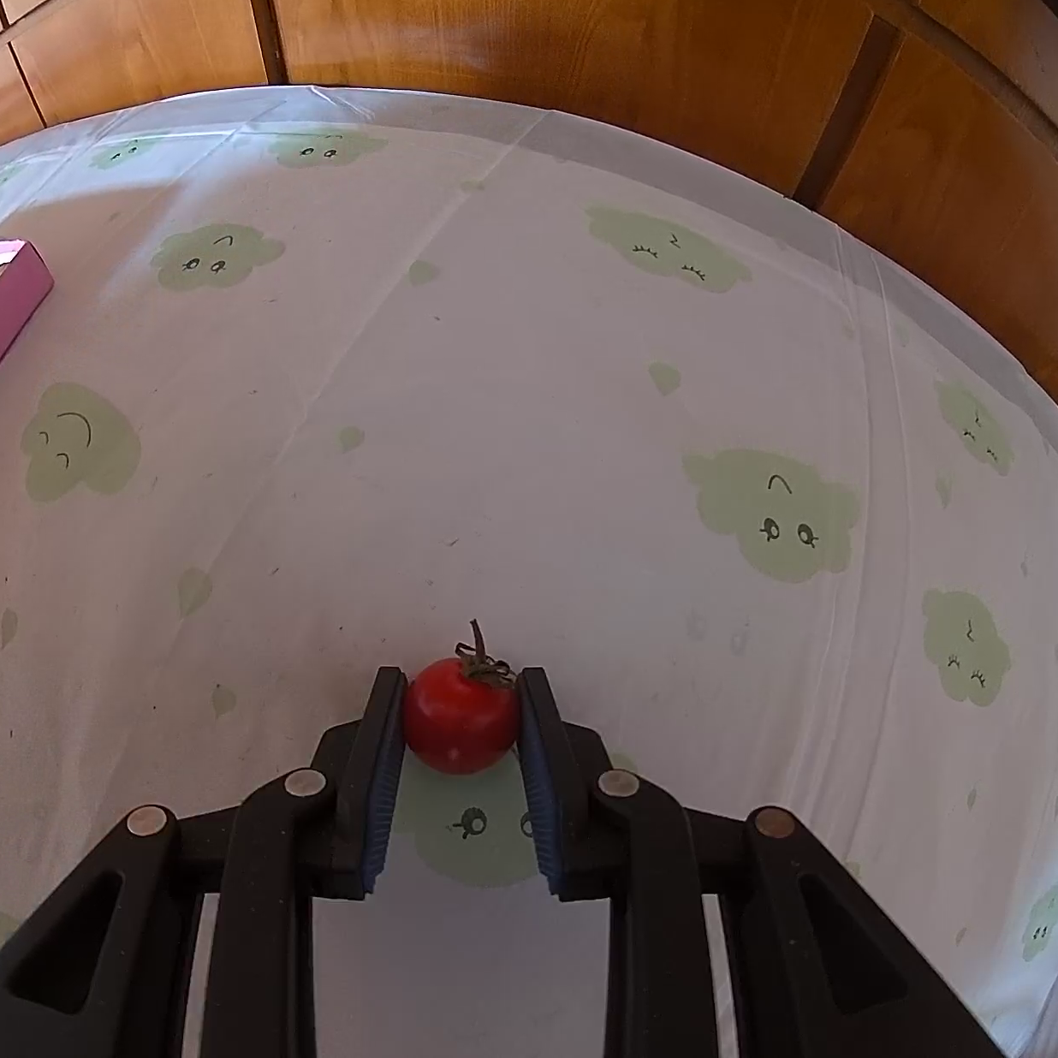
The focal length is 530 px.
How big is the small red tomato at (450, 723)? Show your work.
Physical size ≈ 2.8 cm
Opposite edges: (418, 756), (508, 667)
Size in pixels = sqrt((508 - 418)^2 + (756 - 667)^2) = 127 px
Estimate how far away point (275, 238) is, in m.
0.18
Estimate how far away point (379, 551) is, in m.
0.14
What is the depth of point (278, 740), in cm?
11.8
